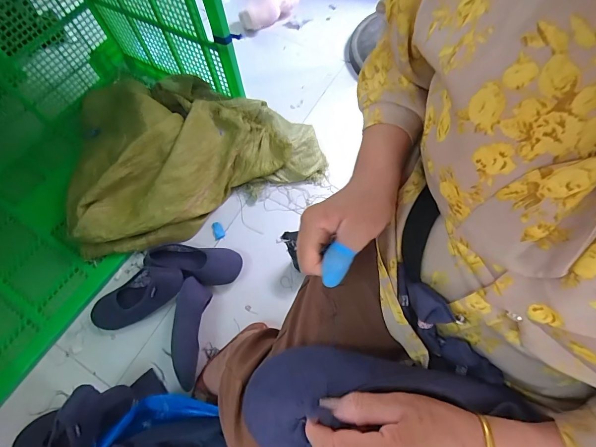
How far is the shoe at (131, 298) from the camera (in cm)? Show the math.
Edge pixels: (97, 326), (178, 269)
True span across the view ~ 24.5 cm
Span in pixels = sqrt((178 - 97)**2 + (326 - 269)**2) = 99 px
Focal length ~ 330 px
Distance = focal length * true span / span in pixels = 330 * 24.5 / 99 = 81.7 cm
